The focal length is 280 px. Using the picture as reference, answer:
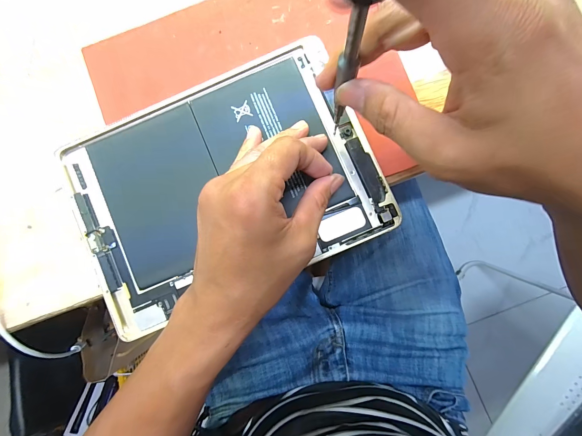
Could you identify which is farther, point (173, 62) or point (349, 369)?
point (349, 369)

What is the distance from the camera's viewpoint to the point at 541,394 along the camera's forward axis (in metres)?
0.481

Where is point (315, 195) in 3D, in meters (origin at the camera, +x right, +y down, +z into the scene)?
(0.016, -0.015, 0.181)

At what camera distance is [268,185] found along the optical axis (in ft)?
0.461

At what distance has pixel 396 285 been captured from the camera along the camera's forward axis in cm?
37.7

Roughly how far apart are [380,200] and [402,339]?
0.760ft

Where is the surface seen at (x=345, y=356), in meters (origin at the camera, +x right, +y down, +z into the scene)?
(0.070, 0.178, 0.350)

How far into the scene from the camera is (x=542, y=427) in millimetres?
473

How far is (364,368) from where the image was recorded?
343mm

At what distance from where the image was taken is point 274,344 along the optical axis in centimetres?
36.3

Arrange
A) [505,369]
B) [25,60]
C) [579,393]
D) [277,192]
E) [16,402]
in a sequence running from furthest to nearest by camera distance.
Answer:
1. [505,369]
2. [16,402]
3. [579,393]
4. [25,60]
5. [277,192]

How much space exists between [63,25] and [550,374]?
2.897ft

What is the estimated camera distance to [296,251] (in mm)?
162

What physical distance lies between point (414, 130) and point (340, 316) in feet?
0.978

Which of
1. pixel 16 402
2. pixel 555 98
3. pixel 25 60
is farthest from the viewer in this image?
pixel 16 402

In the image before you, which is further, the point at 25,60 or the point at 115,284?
the point at 25,60

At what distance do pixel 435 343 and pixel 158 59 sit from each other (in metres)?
0.438

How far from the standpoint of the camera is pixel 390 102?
130 millimetres

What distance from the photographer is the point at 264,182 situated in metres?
0.140

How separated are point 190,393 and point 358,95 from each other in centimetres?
19.3

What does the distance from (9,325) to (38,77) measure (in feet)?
0.795

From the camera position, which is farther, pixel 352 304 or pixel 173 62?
pixel 352 304

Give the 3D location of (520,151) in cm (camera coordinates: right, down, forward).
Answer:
(8.7, -2.5, 10.5)
